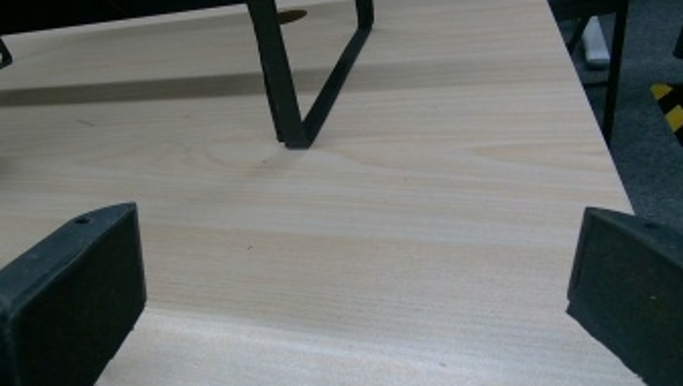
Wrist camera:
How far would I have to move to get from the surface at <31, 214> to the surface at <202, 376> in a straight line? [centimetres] Roughly 16.8 cm.
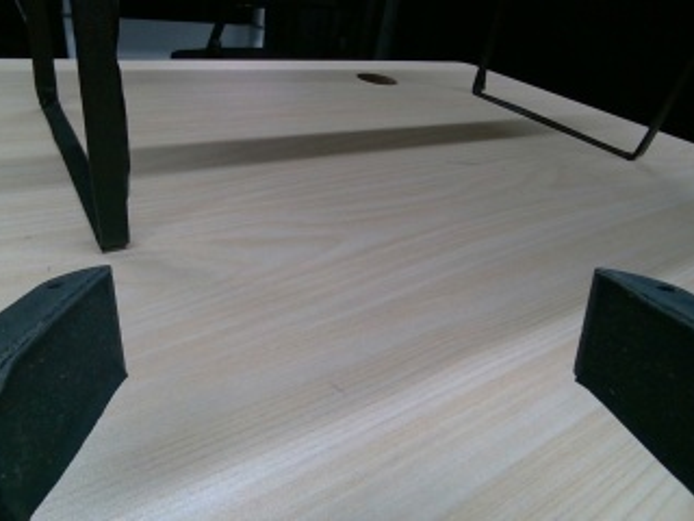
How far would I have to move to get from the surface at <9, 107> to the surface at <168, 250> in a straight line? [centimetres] Roughly 21.3 cm.
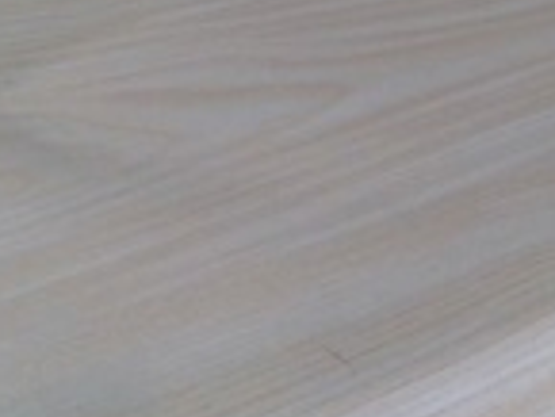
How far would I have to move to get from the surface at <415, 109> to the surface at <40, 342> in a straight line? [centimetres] Roughly 12.6 cm.
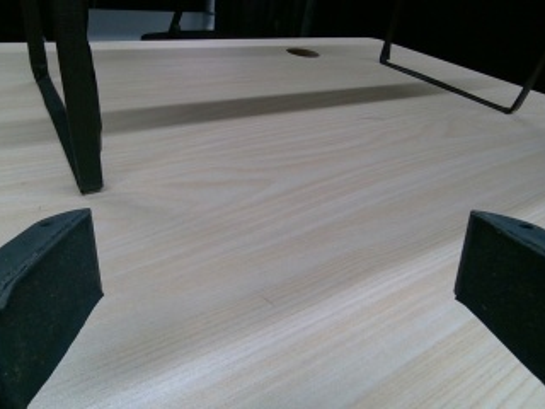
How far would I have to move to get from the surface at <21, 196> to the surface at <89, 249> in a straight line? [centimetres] Roughly 14.1 cm.
